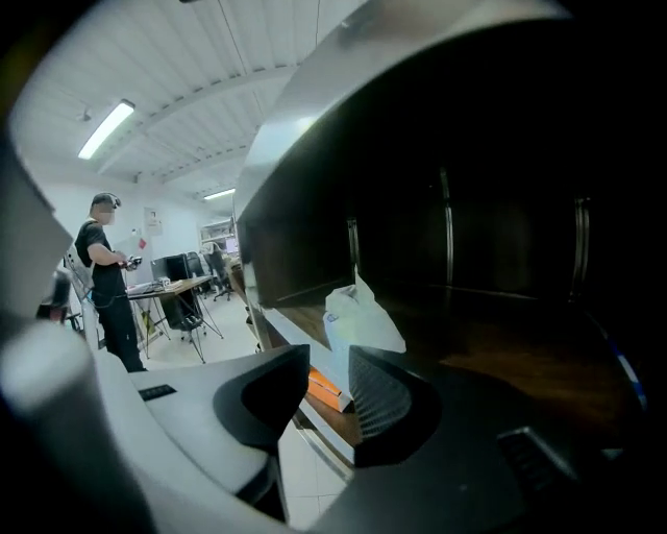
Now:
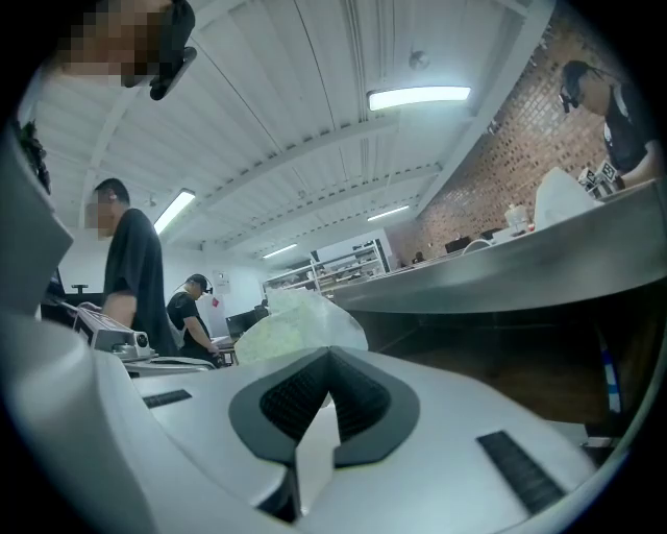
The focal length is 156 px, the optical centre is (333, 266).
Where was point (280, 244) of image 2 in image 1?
[225, 185]
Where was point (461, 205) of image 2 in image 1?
hidden
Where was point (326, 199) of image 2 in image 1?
hidden
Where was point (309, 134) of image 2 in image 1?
[283, 59]
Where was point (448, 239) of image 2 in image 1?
hidden
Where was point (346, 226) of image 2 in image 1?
hidden
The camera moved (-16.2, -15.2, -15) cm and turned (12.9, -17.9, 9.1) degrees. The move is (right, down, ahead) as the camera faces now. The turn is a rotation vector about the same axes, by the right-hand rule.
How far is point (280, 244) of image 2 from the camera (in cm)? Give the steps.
Match in image 1: (225, 185)
Lens distortion: too large to triangulate
Estimated depth: about 394.0 cm
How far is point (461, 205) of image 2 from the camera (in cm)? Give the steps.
Match in image 1: hidden, so can't triangulate
Estimated depth: about 222.3 cm
